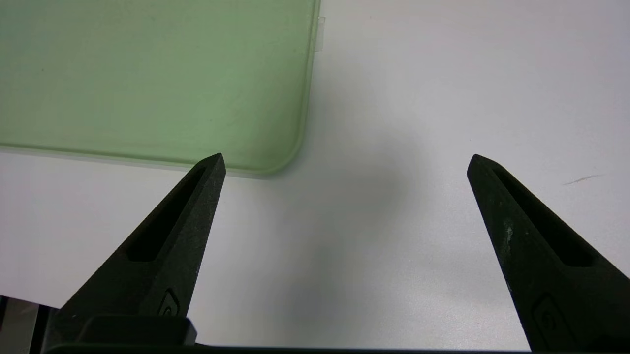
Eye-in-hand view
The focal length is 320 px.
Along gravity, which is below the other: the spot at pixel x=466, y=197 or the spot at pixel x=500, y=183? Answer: spot at pixel x=466, y=197
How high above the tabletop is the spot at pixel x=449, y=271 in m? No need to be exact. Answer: 0.00
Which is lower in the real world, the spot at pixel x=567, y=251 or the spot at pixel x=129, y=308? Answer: spot at pixel x=567, y=251
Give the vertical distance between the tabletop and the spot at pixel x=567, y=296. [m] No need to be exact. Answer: 0.17
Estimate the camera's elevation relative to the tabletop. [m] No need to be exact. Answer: 0.25
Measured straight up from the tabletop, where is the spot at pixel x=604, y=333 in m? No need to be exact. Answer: 0.17
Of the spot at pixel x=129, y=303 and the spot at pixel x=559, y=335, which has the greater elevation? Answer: spot at pixel x=129, y=303
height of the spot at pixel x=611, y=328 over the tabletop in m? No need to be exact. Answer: 0.17
